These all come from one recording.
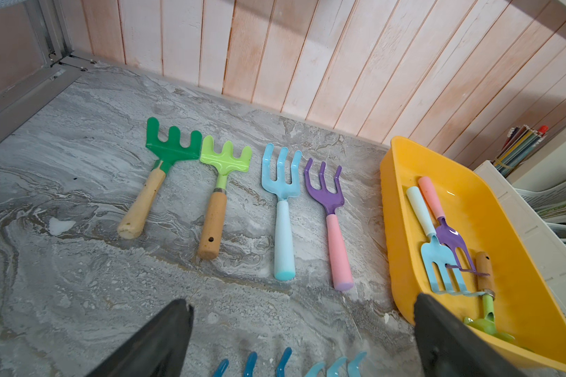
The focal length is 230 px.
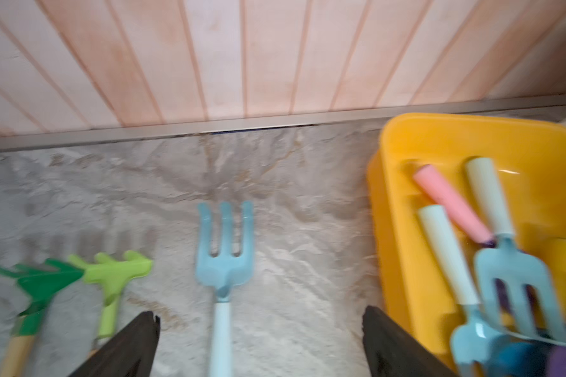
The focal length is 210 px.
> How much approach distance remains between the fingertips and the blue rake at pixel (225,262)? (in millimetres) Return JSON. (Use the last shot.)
{"estimate_mm": 122}
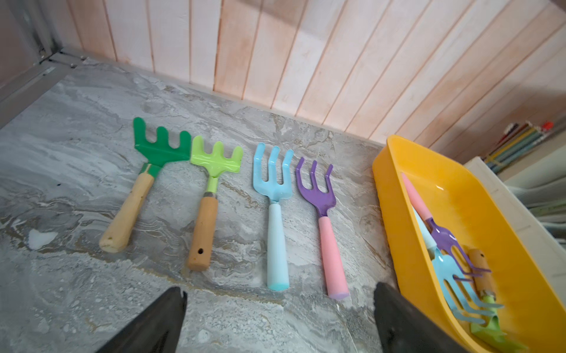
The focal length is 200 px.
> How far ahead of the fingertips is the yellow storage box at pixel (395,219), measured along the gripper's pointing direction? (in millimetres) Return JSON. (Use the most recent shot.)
{"estimate_mm": 190}
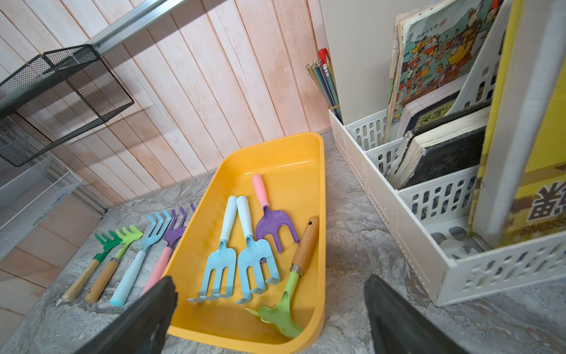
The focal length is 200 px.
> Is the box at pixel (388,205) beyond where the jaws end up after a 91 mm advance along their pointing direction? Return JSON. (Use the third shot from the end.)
{"estimate": true}
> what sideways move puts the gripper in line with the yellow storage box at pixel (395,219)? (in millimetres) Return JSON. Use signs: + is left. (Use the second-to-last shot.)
{"left_mm": -186}
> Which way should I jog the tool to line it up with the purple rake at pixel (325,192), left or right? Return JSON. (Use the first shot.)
{"estimate": "right"}
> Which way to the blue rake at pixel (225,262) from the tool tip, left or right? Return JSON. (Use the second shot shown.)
{"estimate": "left"}
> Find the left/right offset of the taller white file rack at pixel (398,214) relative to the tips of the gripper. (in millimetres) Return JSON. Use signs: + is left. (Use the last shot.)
{"left_mm": -149}
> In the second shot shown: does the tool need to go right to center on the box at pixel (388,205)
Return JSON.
{"estimate": true}
